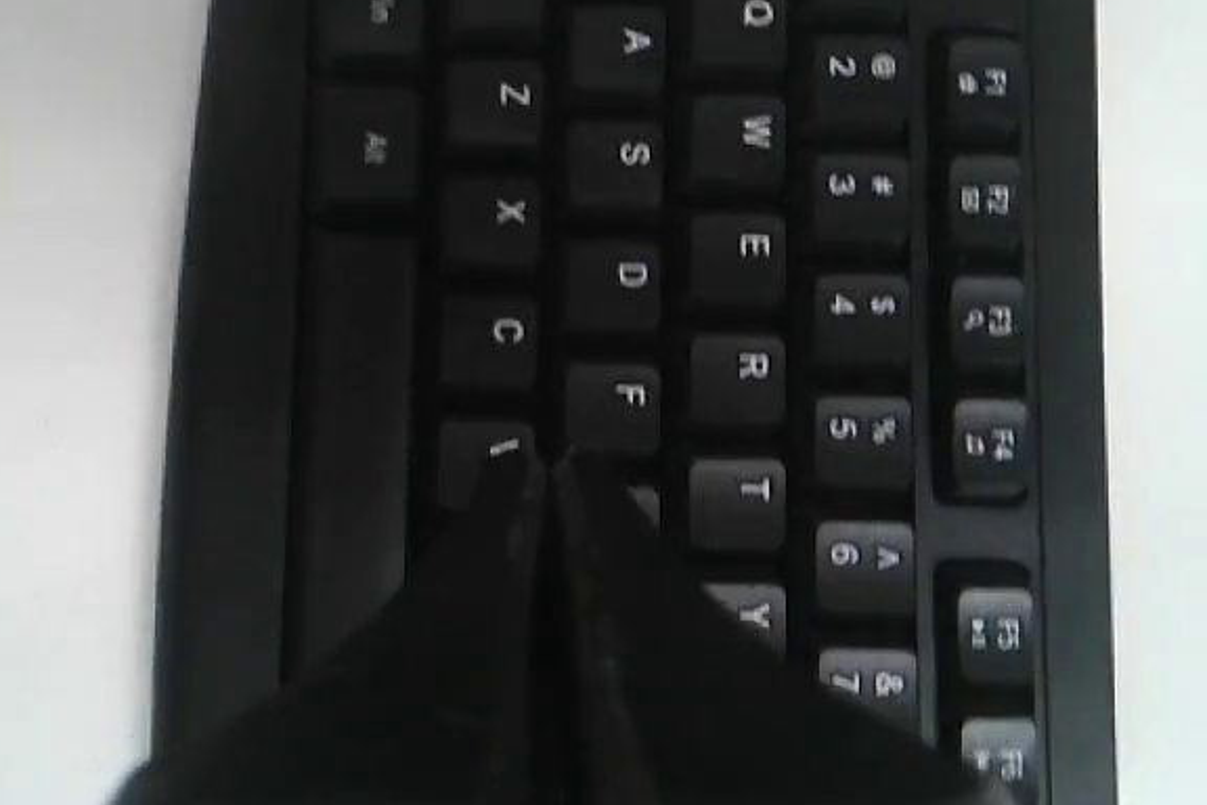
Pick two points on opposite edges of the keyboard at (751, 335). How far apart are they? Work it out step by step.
True size ~ 14.5 cm
Edges: (179, 335), (1099, 335)
Apparent size = 1099 - 179 = 920 px
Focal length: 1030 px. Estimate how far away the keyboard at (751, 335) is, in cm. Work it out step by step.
Depth = focal length * true size / apparent size = 1030 * 14.5 / 920 = 16.2 cm
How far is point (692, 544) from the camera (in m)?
0.16
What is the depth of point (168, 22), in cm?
18.0
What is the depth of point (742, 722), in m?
0.06
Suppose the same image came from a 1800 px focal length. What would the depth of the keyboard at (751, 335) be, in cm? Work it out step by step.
Depth = focal length * true size / apparent size = 1800 * 14.5 / 920 = 28.4 cm
